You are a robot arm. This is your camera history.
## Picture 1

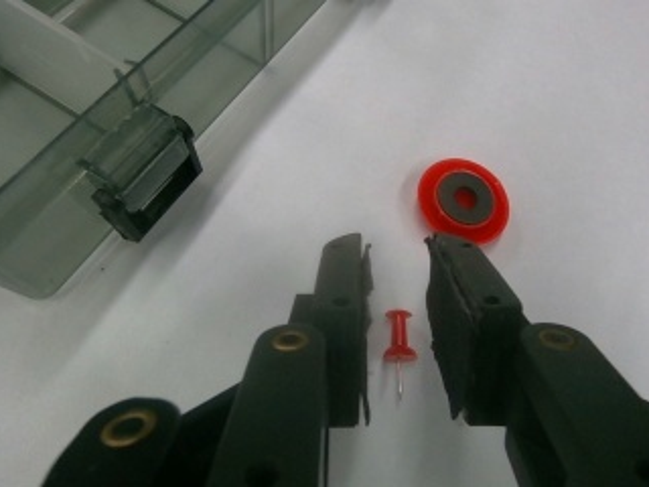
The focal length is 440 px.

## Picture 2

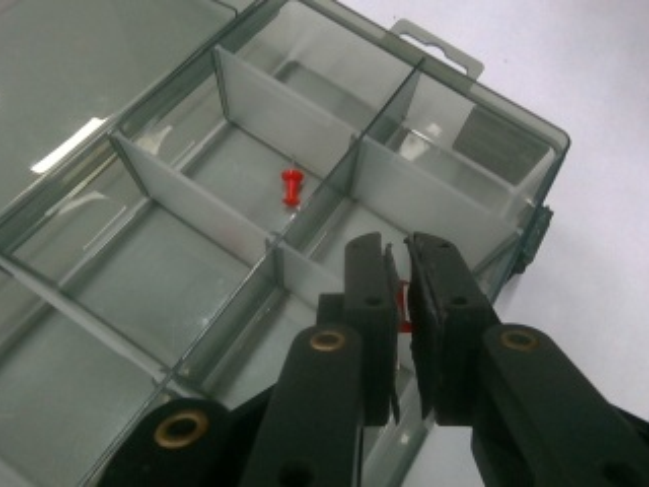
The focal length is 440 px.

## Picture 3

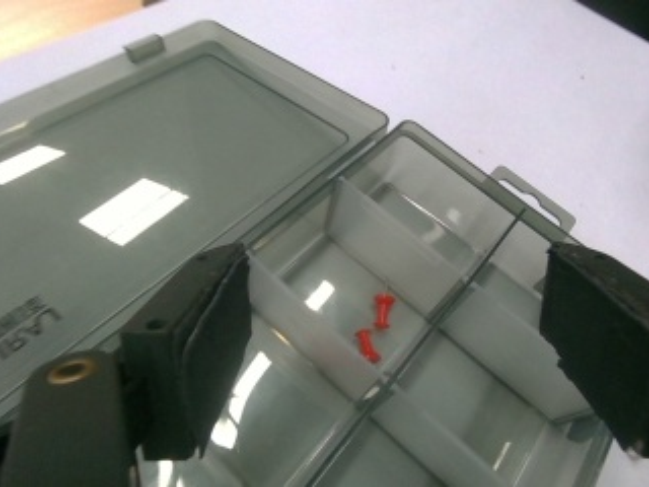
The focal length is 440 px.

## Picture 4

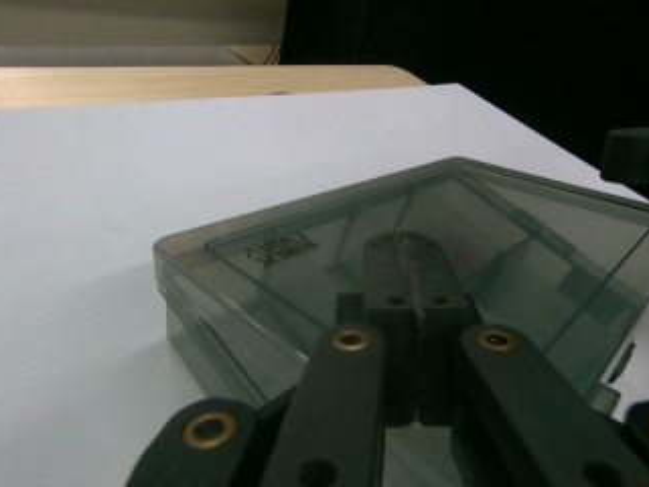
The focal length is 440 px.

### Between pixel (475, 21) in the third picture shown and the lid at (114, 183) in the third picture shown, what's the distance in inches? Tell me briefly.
Somewhere around 10.7 in.

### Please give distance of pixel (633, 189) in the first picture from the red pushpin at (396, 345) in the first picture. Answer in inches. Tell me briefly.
Around 4.2 in, point to point.

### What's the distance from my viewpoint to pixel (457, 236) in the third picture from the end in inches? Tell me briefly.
Somewhere near 6.4 in.

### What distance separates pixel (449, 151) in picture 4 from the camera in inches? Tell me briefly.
Somewhere near 15.4 in.

